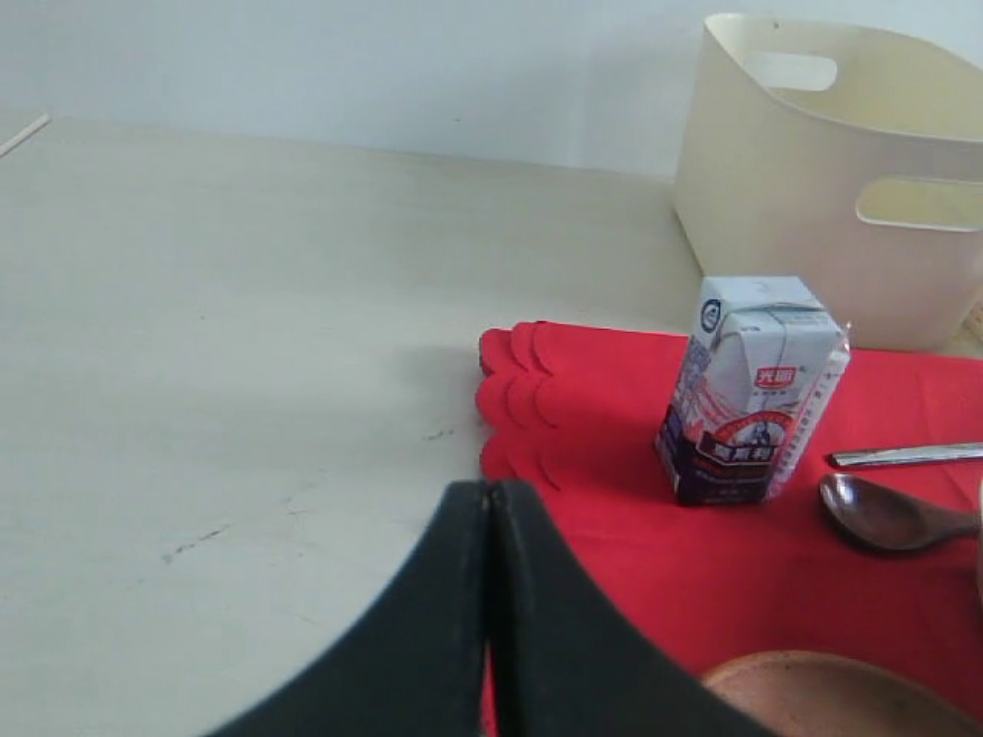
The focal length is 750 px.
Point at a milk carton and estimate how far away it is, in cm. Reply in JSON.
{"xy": [765, 360], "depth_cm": 29.5}
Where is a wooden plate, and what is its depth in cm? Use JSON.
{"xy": [804, 694], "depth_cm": 27.6}
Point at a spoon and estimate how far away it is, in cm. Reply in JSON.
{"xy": [888, 521], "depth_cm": 34.8}
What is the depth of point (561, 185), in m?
0.65
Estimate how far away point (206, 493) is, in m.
0.34
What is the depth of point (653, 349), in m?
0.44
